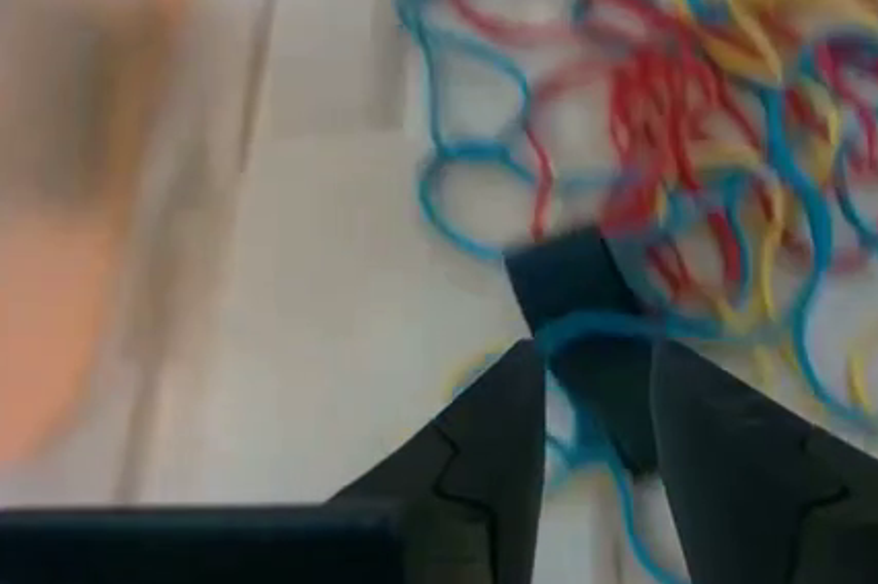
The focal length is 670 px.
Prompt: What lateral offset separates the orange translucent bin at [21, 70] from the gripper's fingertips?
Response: For the orange translucent bin at [21, 70]: 16.7 centimetres to the left.

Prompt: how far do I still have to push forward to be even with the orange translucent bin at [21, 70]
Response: Approximately 10.8 centimetres.

